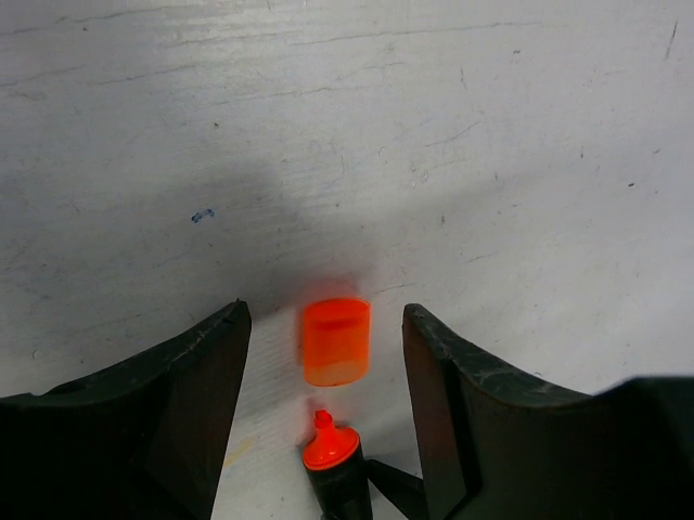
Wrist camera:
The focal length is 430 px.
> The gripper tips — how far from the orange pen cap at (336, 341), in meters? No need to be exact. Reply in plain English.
Straight-line range from the fingertips to the orange pen cap at (336, 341): 0.02m.
